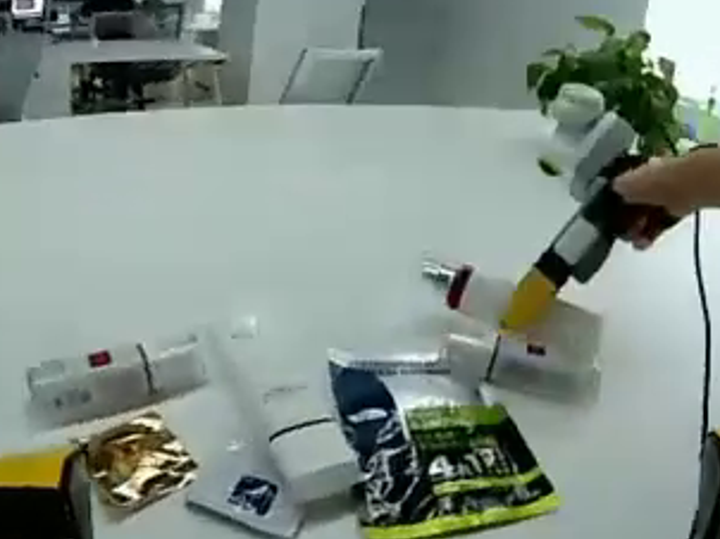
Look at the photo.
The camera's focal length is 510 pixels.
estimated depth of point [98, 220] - 51.9 cm.
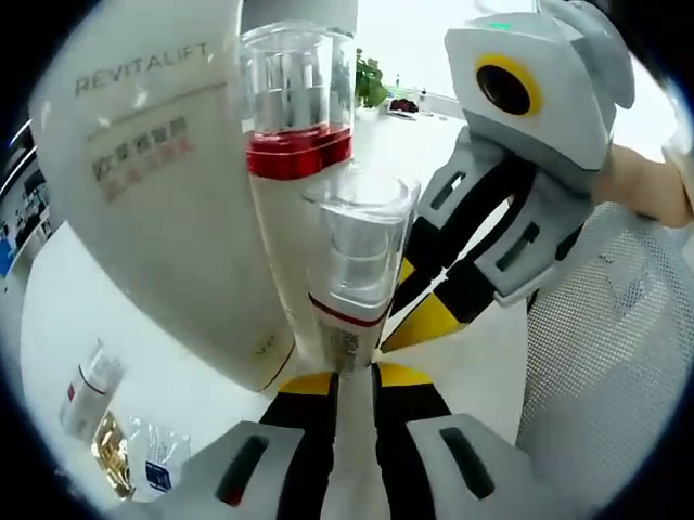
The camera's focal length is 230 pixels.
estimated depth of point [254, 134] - 5.8 cm.
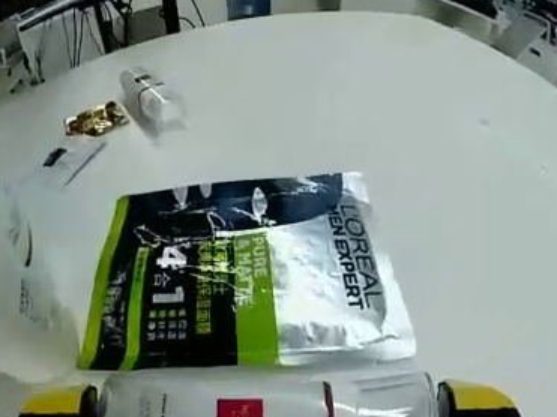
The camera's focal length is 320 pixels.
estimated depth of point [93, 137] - 25.0 cm.
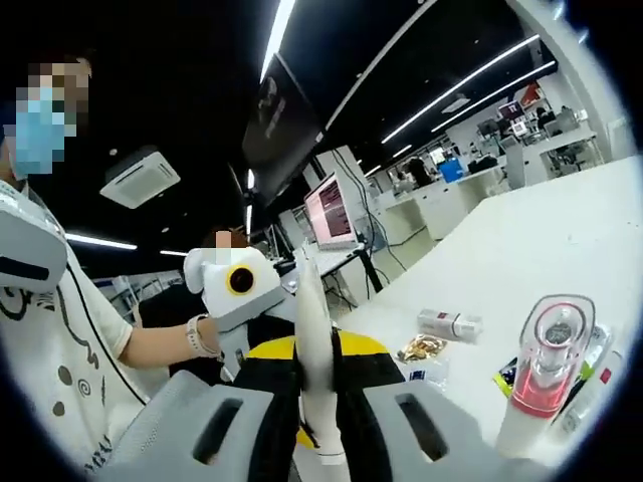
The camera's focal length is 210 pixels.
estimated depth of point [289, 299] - 20.8 cm.
